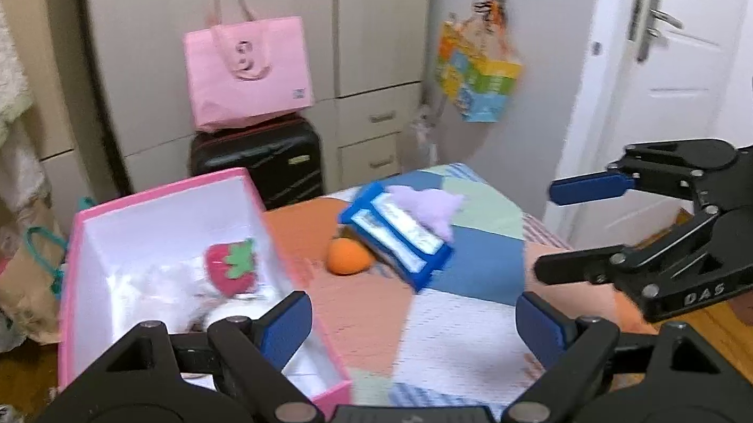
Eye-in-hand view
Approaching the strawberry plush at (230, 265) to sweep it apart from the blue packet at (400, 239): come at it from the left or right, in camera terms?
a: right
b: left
a
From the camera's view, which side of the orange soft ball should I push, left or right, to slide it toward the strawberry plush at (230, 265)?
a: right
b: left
a
